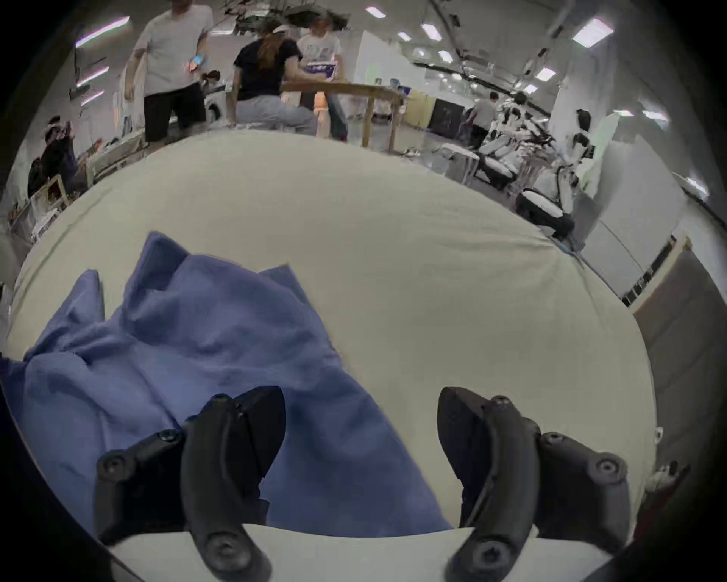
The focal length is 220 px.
the surface at (283, 296) distance from lens ... 6.6 inches
the surface at (410, 212) distance to camera ... 11.9 inches
nearer item, the surface at (243, 374) vs the surface at (417, 456) ... the surface at (417, 456)
the surface at (389, 241) depth estimate ... 9.5 inches
the surface at (442, 112) z distance from camera ... 183.6 inches
the surface at (442, 112) / the surface at (410, 212) distance ... 280.9 inches
depth to the surface at (509, 231) ... 13.9 inches
dist the surface at (509, 231) to the surface at (389, 241) ... 11.4 inches
